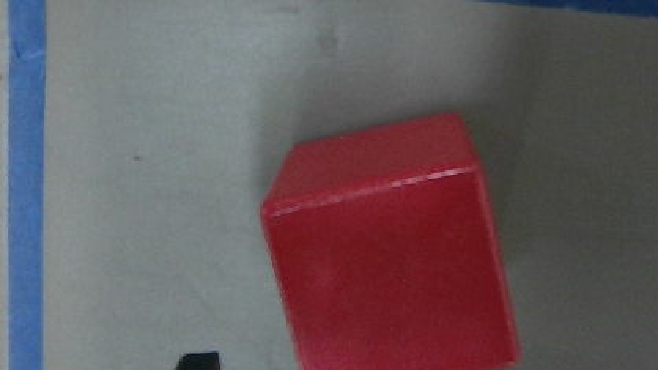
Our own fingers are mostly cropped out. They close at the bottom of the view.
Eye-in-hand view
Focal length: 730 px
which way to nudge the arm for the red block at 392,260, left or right left
